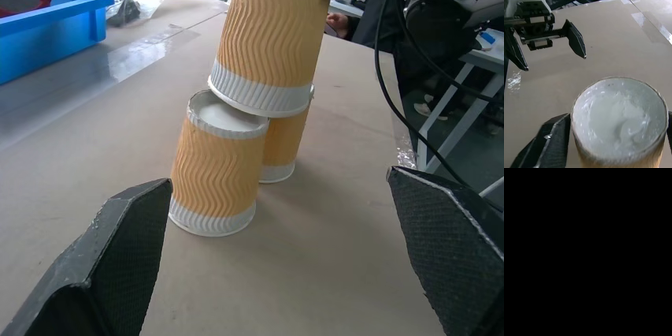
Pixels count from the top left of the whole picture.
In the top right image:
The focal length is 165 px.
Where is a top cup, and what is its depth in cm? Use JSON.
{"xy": [619, 133], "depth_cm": 8.5}
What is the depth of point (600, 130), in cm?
8.7
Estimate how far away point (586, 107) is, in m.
0.10
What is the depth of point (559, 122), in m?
0.09
